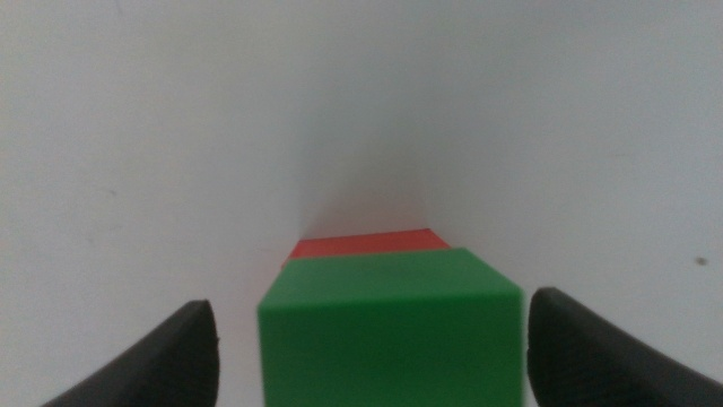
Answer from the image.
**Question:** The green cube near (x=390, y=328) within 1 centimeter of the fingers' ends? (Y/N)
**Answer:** N

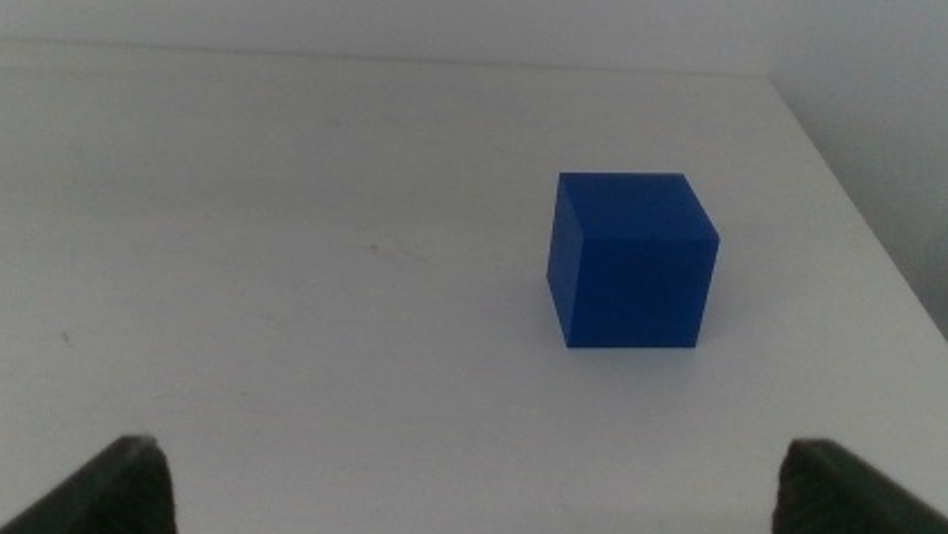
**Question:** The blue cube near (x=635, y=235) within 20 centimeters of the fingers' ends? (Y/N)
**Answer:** N

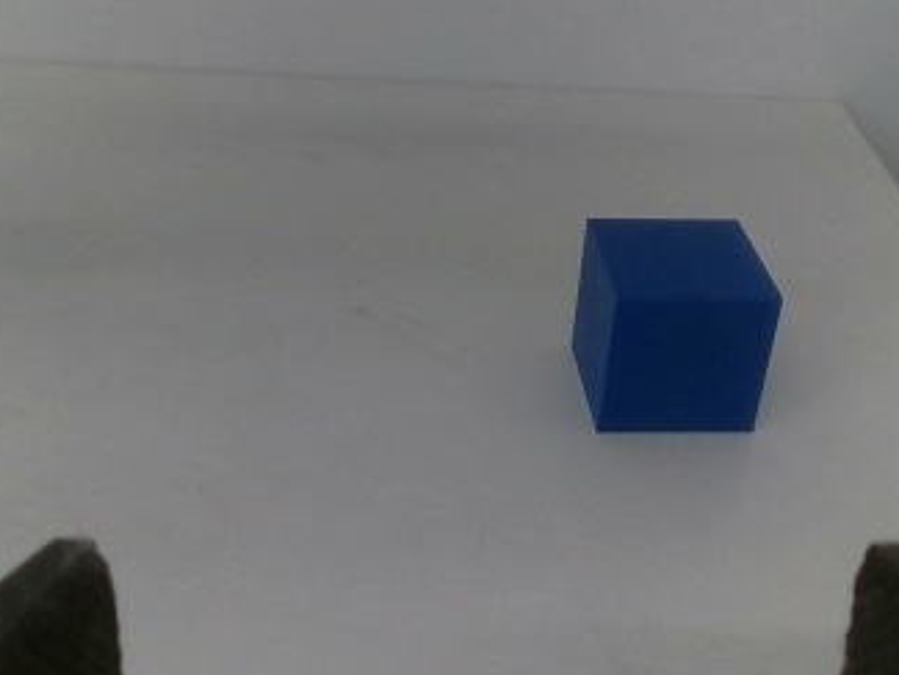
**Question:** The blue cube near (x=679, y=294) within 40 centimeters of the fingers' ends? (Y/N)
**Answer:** Y

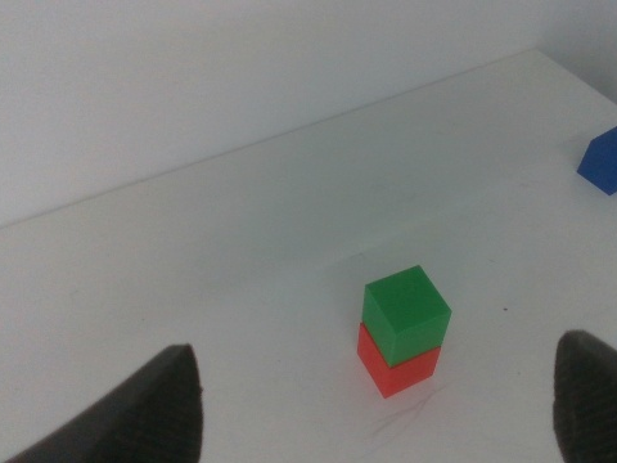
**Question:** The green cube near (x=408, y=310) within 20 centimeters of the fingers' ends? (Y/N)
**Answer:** N

